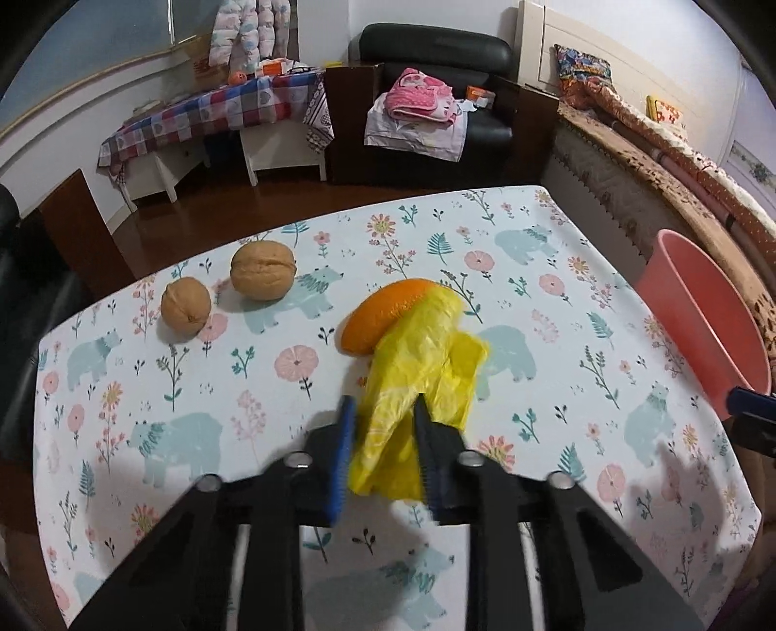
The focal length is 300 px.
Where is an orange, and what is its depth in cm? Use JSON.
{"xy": [383, 311], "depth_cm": 14.7}
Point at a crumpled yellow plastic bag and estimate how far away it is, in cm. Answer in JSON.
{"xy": [417, 369], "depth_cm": 12.1}
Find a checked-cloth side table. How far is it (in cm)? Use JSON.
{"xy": [218, 112], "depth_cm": 85.0}
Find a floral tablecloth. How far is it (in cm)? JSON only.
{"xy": [558, 321], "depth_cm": 17.3}
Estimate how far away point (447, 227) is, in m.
0.22
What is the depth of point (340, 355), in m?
0.15
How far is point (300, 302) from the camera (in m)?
0.17
